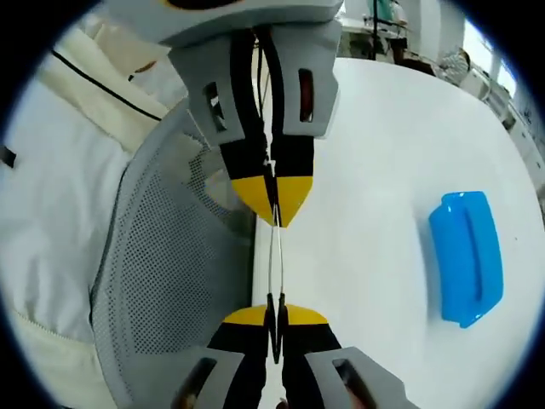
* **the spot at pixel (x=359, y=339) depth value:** 0.158 m
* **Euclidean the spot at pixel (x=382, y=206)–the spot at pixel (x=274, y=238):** 0.152 m
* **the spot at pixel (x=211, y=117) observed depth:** 0.079 m
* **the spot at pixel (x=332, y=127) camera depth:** 0.278 m
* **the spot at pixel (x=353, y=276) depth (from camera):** 0.190 m
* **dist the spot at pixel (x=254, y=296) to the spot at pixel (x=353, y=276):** 0.122 m
